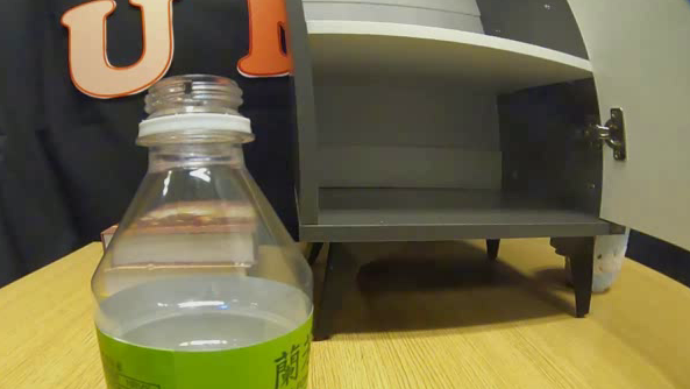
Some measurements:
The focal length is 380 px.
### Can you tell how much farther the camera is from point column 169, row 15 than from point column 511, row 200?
19.2 centimetres

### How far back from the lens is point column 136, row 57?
68.2 centimetres

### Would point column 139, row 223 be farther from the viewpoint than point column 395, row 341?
no

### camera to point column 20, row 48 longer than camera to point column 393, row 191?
yes

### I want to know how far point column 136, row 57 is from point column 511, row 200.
78.5 centimetres

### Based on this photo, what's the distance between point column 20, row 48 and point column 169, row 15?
43.1 centimetres

